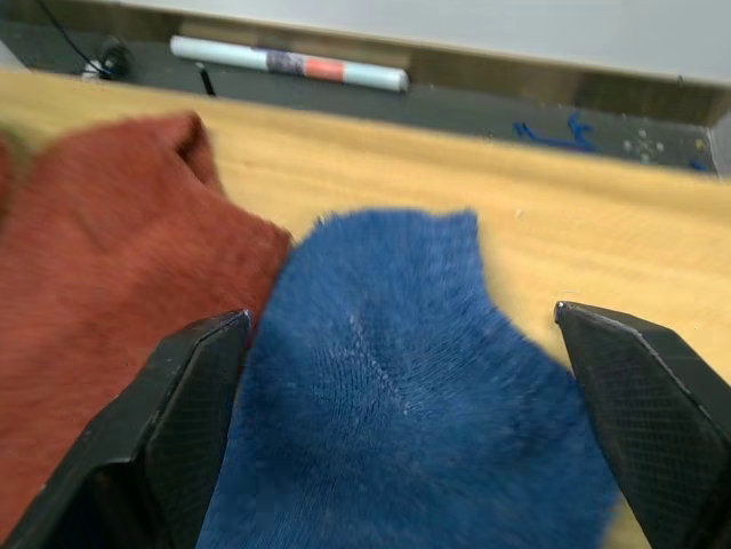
**Estimate depth: pixel 599,326. I need it in centimeters.**
8.8 centimeters

**Please report the distance between the lens and pixel 296,191. I need it in centimeters.**
13.2 centimeters

**Camera distance of pixel 63,241? I need it in centimeters.**
12.2 centimeters

**Which object has the greater depth, pixel 690,528 or pixel 122,235?**
pixel 122,235

**What's the camera depth reading for pixel 246,180? I need it in centimeters.**
13.5 centimeters

**Tell me how far into the scene pixel 332,168 sits, measured from the camera. I need it in centimeters.**
13.5 centimeters

**Distance between pixel 63,241 and pixel 690,528 please
I need it in centimeters.**
14.9 centimeters

